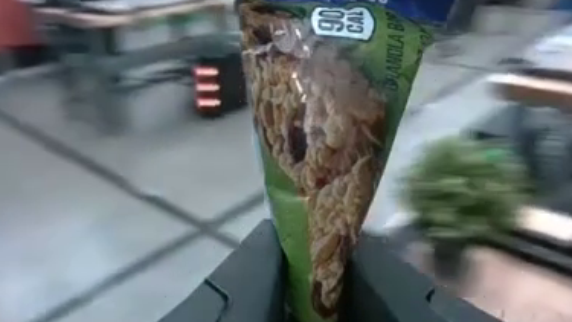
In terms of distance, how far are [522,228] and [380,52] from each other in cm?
92.6

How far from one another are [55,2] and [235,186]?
2.107 metres

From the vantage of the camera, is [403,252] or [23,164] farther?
[23,164]

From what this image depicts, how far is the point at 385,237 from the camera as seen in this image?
2.563ft

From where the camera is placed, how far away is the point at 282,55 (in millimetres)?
88

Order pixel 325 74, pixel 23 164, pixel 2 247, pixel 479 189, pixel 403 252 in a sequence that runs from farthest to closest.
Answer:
pixel 23 164 → pixel 2 247 → pixel 403 252 → pixel 479 189 → pixel 325 74

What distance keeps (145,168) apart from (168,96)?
158.6 centimetres

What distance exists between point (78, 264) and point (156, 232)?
1.371 ft

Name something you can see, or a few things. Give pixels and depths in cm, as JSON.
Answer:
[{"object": "oatmeal-raisin granola bar", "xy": [339, 144], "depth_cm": 8.5}]

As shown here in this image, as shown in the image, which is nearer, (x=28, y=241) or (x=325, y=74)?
(x=325, y=74)

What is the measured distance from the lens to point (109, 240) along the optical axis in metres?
2.478

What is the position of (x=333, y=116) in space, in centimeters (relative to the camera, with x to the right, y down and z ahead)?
(0.8, -0.8, 8.6)

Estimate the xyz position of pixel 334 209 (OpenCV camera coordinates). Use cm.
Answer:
(0.8, 0.8, 8.5)

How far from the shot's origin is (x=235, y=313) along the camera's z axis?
65 mm

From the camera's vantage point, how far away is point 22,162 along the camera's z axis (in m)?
3.331

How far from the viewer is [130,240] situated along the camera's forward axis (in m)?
2.481

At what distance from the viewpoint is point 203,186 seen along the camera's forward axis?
305.8 cm

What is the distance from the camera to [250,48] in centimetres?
9.1
